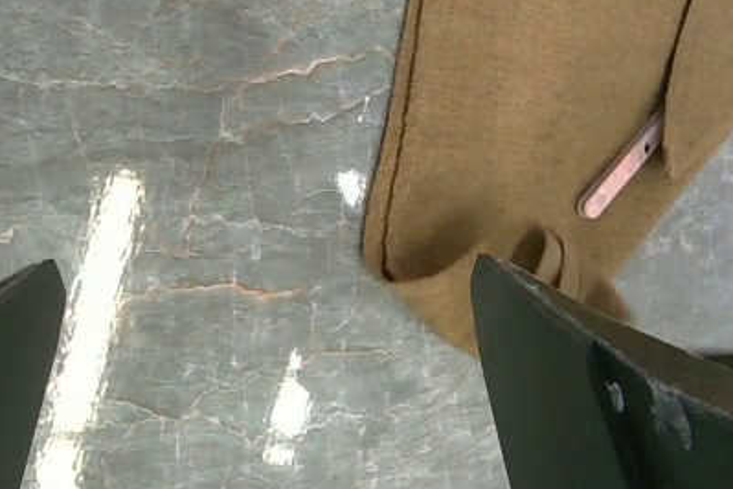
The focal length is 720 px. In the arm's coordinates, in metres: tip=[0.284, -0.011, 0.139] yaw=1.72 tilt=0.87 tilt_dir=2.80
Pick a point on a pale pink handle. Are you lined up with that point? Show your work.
Pale pink handle: at (621, 181)
Where the gripper would land, going straight down: (93, 195)
Gap right in the image ≈ 0.297 m
Gap up in the image ≈ -0.015 m
Image right, in the arm's axes = (cos(yaw), sin(yaw)) = (cos(1.72), sin(1.72)) = (-0.149, 0.989)
Image up, in the arm's axes = (-sin(yaw), cos(yaw)) = (-0.989, -0.149)
Move = gap right × image right + gap up × image up = 0.297 × (-0.149, 0.989) + (-0.015) × (-0.989, -0.149) = (-0.029, 0.296) m
Target = tip + move = (0.284, -0.011) + (-0.029, 0.296) = (0.255, 0.285) m
Length of the move = √((-0.029)² + 0.296²) = 0.297 m
Lined up (within 0.02 m)? 0.297 ≥ 0.02, so no
